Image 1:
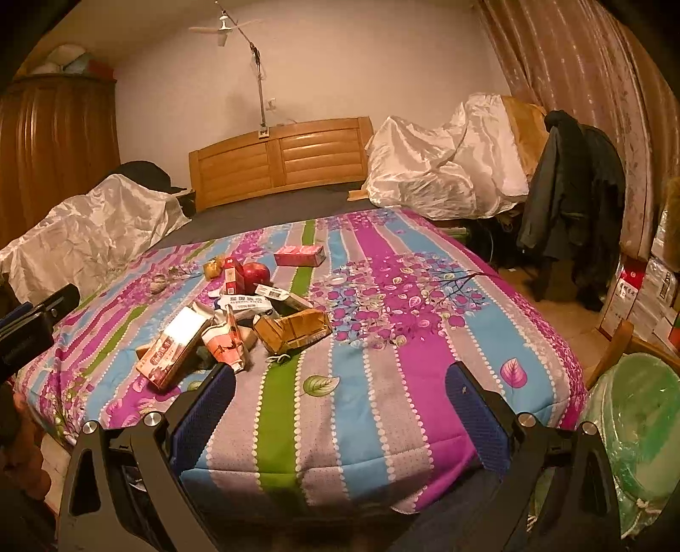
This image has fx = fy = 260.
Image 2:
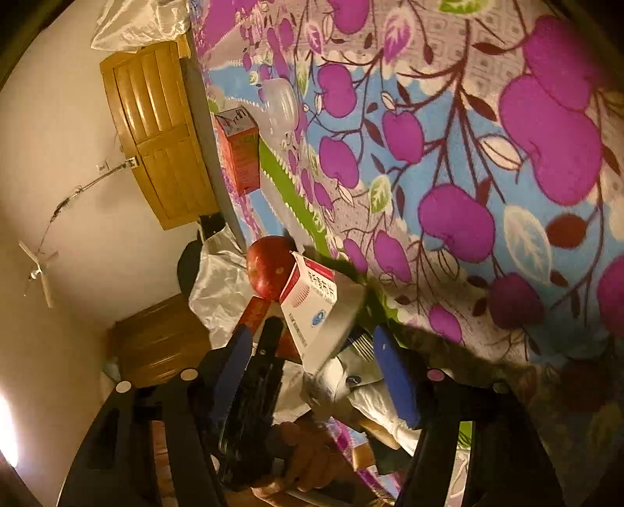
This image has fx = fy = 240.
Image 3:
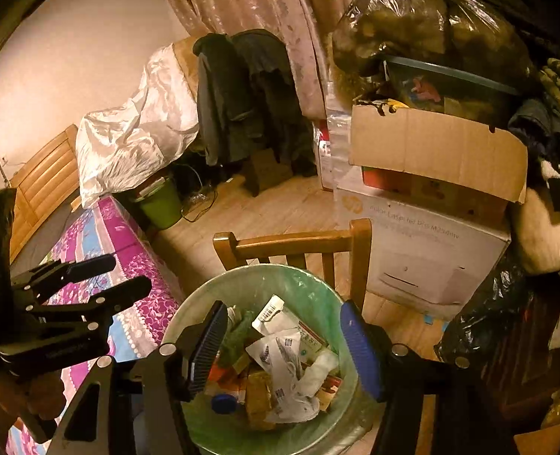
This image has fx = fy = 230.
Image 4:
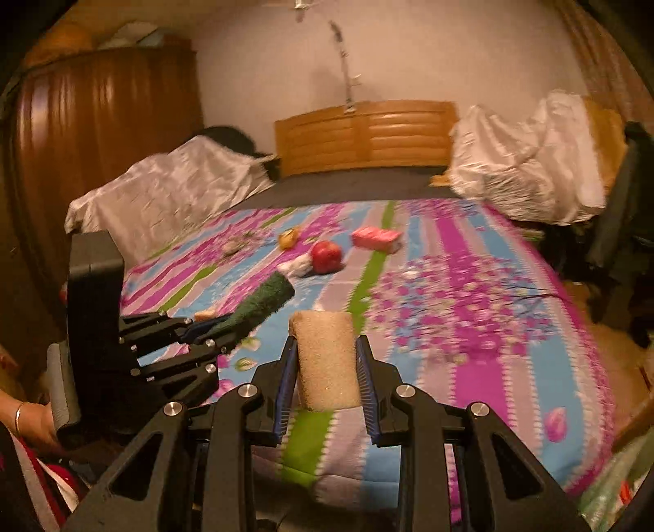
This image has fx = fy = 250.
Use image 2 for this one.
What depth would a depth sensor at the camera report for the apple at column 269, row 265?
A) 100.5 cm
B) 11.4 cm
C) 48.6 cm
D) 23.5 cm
D)
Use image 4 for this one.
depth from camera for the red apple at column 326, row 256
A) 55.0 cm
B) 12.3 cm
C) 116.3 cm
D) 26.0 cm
A)
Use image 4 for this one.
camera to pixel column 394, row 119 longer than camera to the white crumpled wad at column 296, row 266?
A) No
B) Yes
B)
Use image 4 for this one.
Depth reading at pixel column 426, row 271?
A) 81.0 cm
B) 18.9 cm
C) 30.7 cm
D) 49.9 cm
D)
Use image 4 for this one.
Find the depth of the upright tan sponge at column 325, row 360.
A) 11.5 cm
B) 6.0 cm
A)
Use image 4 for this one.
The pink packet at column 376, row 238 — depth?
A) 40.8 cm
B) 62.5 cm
B)
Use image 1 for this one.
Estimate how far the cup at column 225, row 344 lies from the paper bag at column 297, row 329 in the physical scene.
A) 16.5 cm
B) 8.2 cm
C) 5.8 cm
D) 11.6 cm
D)
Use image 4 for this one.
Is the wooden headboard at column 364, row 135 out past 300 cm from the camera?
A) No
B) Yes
A)
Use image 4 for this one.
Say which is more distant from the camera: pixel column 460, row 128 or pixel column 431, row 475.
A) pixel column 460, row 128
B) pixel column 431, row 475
A)
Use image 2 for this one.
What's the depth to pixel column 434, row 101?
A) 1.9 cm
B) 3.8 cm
B)
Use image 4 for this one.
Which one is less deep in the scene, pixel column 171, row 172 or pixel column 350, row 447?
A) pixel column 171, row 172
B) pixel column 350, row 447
B)
